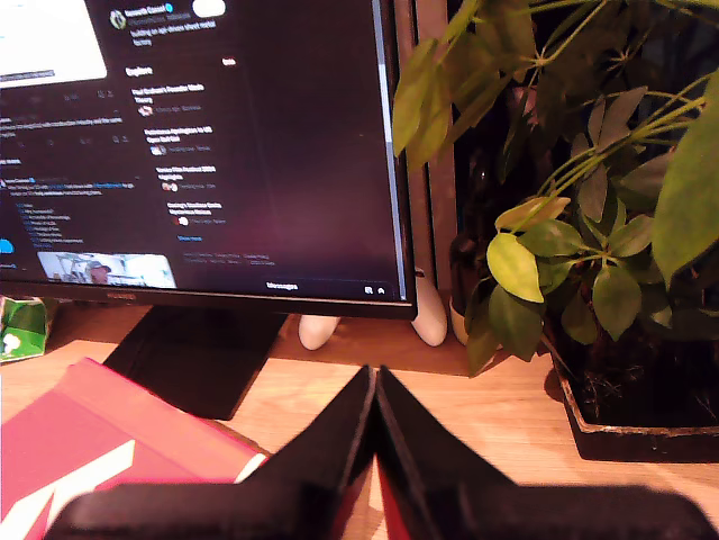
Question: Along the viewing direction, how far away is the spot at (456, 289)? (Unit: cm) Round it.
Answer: 50 cm

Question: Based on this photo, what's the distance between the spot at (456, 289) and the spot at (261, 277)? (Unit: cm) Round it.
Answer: 19 cm

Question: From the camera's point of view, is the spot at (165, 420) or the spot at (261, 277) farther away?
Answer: the spot at (261, 277)

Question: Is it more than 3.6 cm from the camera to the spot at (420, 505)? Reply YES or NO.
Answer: YES

